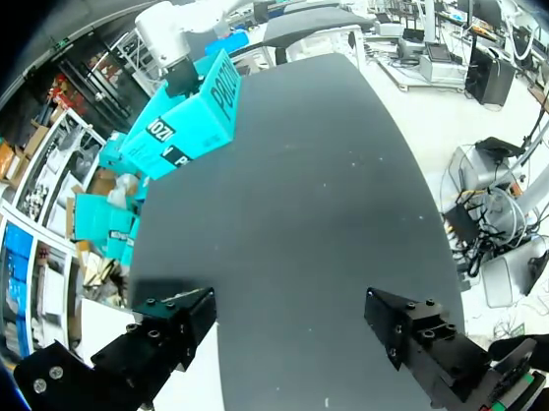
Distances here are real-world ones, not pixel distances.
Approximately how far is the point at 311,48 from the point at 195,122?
2663 millimetres

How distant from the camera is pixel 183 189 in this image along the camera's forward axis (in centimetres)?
48.0

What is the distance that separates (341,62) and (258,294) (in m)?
0.700

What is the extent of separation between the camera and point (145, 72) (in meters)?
2.507

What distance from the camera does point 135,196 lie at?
5.375ft

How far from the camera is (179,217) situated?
0.439 m

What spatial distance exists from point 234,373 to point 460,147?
1.176 meters

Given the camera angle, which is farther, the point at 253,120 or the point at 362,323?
the point at 253,120

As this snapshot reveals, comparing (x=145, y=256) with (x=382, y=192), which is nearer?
(x=382, y=192)

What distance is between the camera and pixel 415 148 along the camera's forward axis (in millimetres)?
1090

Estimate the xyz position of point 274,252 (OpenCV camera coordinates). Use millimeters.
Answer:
(-1, 72, 318)

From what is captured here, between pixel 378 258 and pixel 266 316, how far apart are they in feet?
0.595

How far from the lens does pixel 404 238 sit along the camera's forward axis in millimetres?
252

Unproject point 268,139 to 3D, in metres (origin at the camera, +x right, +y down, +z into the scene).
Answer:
(-0.015, -0.148, 0.448)

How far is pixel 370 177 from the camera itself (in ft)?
1.040

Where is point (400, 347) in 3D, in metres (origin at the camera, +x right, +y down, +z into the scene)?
(0.050, 0.056, 0.057)

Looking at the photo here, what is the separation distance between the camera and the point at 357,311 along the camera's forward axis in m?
0.233

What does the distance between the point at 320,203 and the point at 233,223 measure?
0.517ft

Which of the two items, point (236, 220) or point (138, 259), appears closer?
point (236, 220)

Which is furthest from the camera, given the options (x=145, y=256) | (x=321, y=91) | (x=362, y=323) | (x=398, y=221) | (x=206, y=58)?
(x=206, y=58)

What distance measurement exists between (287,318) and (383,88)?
1925mm

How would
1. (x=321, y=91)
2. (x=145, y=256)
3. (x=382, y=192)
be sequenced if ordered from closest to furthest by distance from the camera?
(x=382, y=192) → (x=145, y=256) → (x=321, y=91)

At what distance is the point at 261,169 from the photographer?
41.0 centimetres
